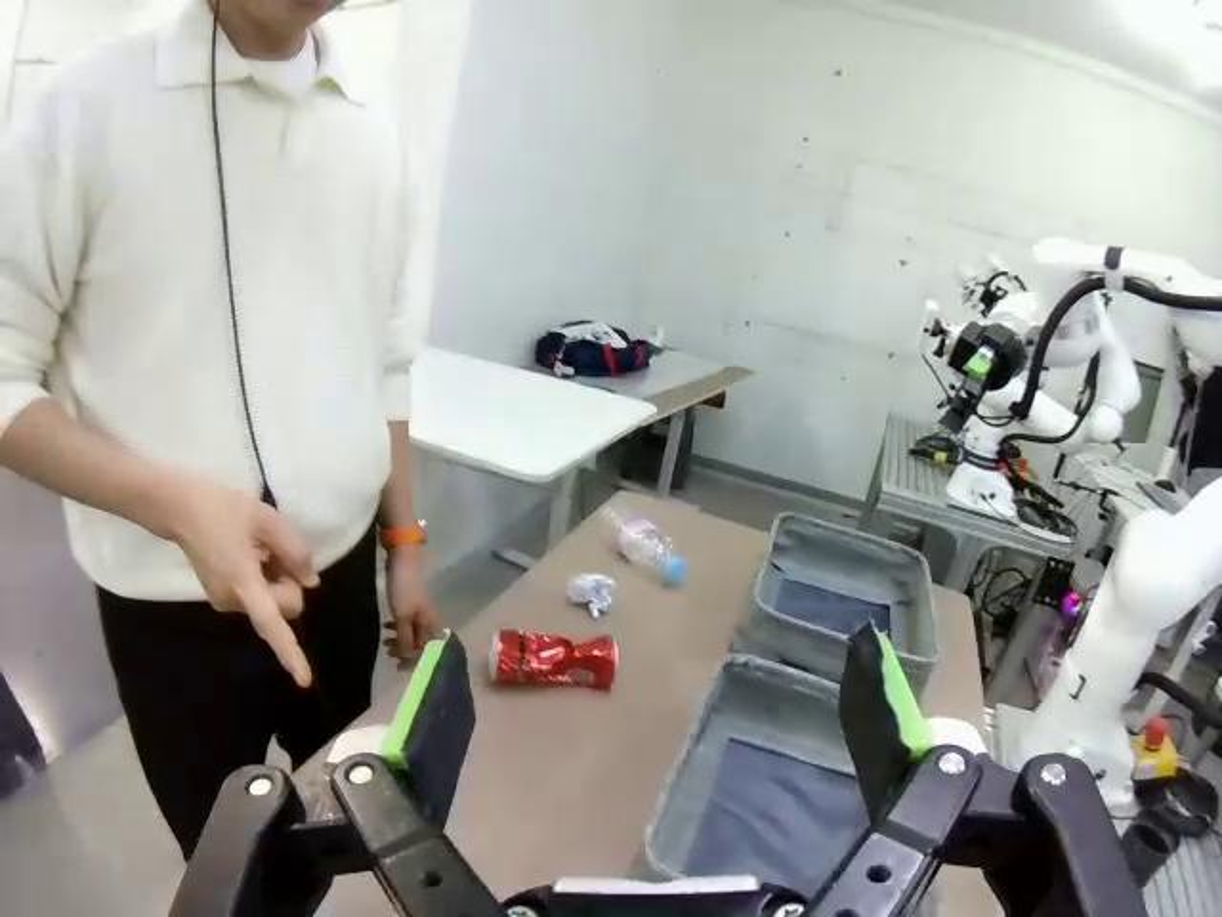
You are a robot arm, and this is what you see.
### teleop here, will the crushed red can fit between the pads at 10 cm open? Return a boolean.
true

### The bottle at x=638, y=539 or the crushed red can, farther from camera?
bottle

### Along whichever side is longest, how long is the crushed red can, in cm? Number only.
12.5

